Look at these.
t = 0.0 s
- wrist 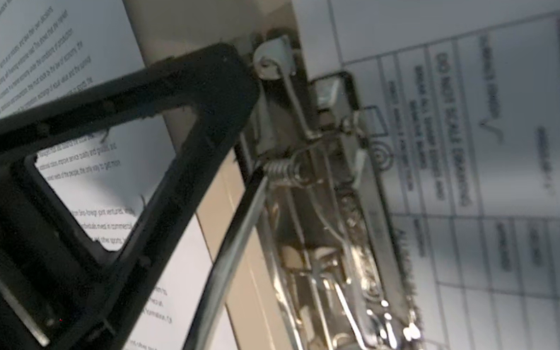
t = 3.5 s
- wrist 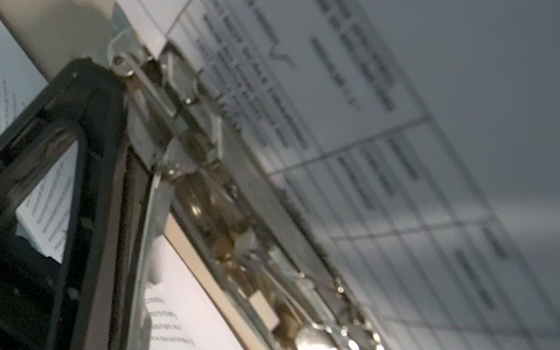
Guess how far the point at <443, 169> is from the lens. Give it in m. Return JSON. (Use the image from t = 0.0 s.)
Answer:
{"estimate_m": 0.105}
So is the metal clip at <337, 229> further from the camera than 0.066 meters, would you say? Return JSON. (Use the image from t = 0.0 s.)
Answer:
{"estimate": true}
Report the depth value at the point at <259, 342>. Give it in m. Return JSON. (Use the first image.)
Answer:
{"estimate_m": 0.157}
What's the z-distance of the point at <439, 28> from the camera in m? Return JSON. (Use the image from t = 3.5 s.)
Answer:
{"estimate_m": 0.056}
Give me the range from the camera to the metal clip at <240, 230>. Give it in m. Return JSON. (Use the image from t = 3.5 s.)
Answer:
{"estimate_m": 0.109}
